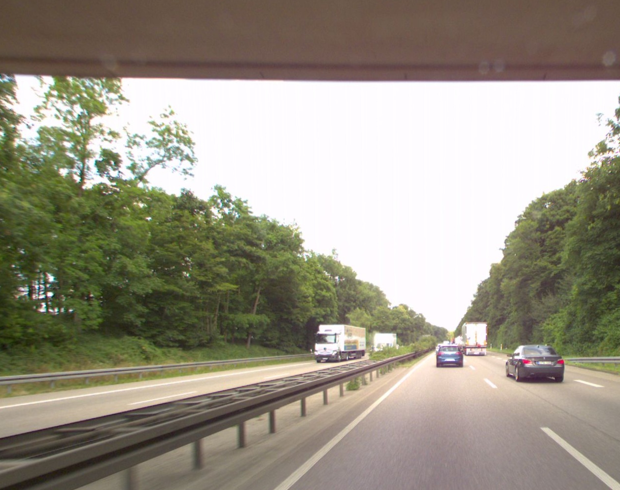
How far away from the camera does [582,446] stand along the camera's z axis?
586 centimetres

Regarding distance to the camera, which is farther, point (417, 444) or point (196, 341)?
point (196, 341)

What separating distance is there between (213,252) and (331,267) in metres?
37.8

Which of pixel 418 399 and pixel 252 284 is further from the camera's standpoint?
pixel 252 284

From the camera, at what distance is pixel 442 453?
6.04 meters

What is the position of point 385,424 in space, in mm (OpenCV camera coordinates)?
(1353, 3282, 8565)

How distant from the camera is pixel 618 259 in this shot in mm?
32118

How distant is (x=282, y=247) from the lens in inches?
2054

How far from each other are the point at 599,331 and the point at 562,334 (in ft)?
33.8

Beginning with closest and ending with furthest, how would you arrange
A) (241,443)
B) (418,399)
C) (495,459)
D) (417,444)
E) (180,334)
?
(495,459) < (417,444) < (241,443) < (418,399) < (180,334)

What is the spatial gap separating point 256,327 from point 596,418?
47159 mm

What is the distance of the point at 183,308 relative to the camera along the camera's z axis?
3982cm

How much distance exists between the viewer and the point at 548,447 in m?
5.85

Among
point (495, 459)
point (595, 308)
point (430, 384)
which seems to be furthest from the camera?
point (595, 308)

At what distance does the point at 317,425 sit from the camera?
29.5 ft

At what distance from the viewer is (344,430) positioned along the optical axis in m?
8.17

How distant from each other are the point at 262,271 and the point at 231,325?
6.11 metres

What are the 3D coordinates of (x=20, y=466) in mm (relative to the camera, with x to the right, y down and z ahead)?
(-2031, 1599, 3830)

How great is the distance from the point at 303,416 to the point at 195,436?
530cm

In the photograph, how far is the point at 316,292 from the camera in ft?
220

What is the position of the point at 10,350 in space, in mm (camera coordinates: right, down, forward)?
(-14079, 5366, 27028)

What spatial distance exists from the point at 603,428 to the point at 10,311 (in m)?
27.7

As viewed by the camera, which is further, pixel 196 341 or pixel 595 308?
pixel 196 341
